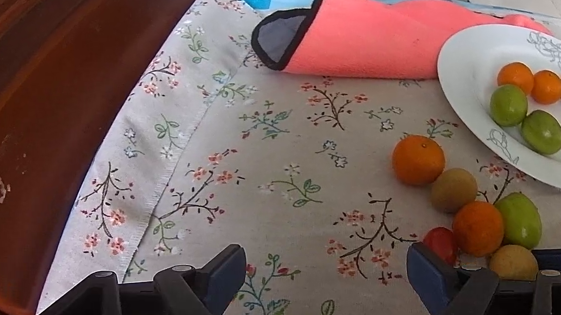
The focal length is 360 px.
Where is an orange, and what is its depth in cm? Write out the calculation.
Location: (417, 157)
Edge pixels: (391, 160), (444, 160)
Apparent size = 444 − 391 = 53 px
True size ≈ 3.4 cm
Depth = focal length × true size ÷ apparent size = 360 × 3.4 ÷ 53 = 23.1 cm
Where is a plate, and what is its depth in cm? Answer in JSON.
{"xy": [471, 59], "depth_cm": 29.8}
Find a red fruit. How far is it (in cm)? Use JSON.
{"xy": [439, 238], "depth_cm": 19.1}
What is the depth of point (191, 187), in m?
0.24
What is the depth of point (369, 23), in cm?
30.4
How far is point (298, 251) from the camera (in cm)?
20.6
